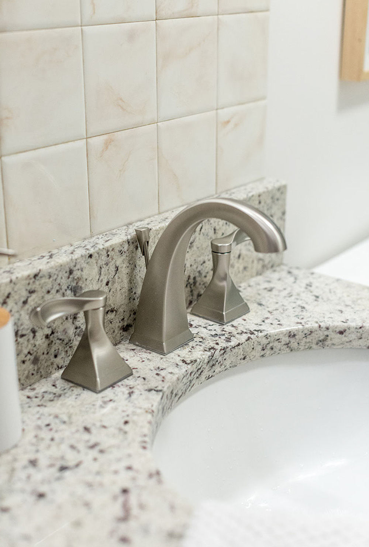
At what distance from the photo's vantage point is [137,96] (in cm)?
90

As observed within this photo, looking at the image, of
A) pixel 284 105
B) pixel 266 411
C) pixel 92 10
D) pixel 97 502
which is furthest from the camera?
pixel 284 105

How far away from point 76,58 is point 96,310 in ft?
1.02

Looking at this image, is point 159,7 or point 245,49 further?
point 245,49

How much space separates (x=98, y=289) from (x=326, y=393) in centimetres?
41

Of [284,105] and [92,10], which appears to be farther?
[284,105]

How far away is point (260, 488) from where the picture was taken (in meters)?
0.93

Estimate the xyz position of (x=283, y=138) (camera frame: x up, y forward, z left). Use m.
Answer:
(0.25, 1.22, -0.19)

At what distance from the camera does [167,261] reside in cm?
87

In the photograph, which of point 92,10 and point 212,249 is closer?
point 92,10

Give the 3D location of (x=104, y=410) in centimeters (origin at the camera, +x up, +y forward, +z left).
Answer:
(-16, 76, 9)

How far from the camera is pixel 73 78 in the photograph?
0.80m

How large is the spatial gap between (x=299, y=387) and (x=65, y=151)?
1.64 feet

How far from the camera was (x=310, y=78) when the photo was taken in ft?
4.08

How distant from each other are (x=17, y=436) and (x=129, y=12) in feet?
1.81

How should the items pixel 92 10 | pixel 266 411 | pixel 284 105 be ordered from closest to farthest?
1. pixel 92 10
2. pixel 266 411
3. pixel 284 105

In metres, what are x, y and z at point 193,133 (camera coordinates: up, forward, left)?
(0.22, 1.00, -0.01)

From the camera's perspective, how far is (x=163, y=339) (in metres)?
0.89

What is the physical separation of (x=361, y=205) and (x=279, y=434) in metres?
0.75

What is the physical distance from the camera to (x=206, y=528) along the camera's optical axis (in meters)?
0.58

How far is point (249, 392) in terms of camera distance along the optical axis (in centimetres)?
95

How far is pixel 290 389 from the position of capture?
39.1 inches

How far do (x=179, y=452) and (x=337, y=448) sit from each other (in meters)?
0.28
